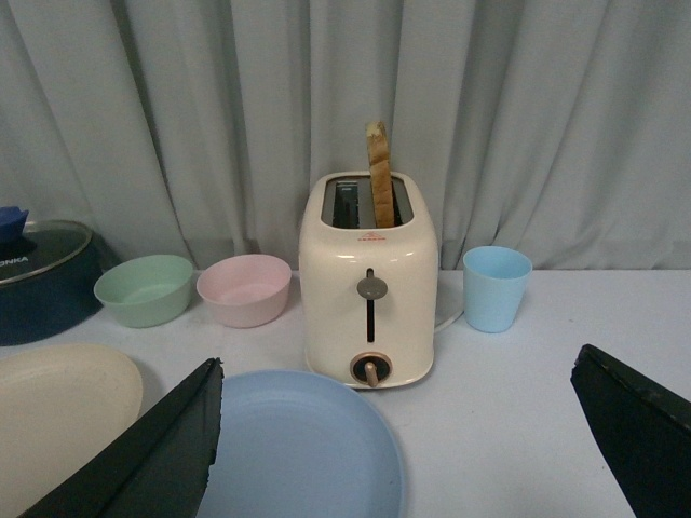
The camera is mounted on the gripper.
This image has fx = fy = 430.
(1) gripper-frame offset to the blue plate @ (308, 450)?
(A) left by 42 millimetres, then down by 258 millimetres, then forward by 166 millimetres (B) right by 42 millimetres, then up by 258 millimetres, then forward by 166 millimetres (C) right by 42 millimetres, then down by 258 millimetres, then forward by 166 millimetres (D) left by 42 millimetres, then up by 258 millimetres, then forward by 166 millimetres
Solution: A
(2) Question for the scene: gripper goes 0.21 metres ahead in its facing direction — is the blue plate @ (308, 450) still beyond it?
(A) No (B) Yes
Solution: A
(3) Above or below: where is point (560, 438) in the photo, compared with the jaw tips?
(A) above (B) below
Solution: B
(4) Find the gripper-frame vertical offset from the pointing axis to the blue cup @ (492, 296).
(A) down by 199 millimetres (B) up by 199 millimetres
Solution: A
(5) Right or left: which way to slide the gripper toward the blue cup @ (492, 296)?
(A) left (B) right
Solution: B
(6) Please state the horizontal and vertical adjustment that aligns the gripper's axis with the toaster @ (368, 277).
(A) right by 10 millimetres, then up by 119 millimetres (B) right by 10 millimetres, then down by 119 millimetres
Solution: B
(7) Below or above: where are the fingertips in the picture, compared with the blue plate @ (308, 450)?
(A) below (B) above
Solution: B
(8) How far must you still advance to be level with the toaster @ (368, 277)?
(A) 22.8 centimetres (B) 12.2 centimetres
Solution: A
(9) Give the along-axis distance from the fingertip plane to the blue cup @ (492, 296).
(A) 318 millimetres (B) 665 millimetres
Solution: A
